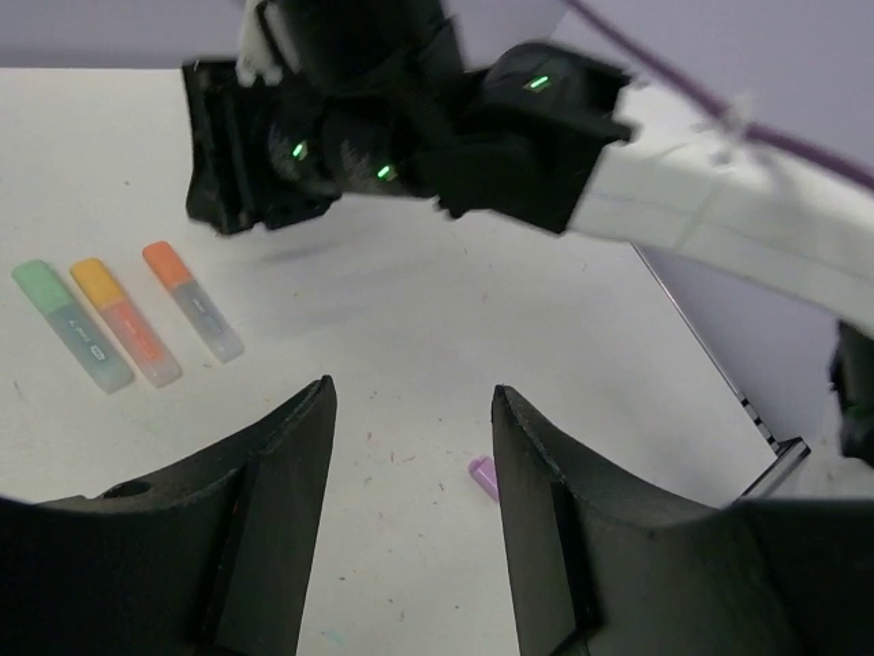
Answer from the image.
Query: Should an alarm that triggers when the green pen seen at column 34, row 276 is left of the gripper in the camera view stay silent?
Result: No.
Query: Should a hand pushing the orange cap seen at column 159, row 253 toward the gripper rest on its right side, camera's view?
Result: No.
